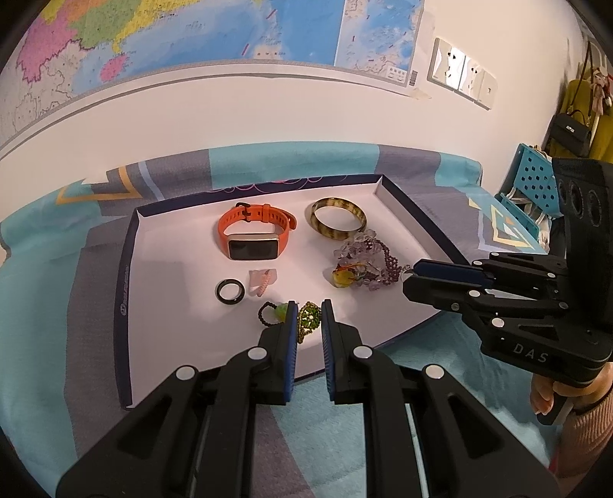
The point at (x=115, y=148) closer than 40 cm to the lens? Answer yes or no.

yes

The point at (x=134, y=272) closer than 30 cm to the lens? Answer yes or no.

yes

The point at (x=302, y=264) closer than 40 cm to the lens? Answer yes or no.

yes

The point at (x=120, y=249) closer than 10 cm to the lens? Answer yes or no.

no

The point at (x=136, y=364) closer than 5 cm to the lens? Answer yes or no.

no

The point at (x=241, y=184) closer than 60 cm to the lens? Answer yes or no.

yes

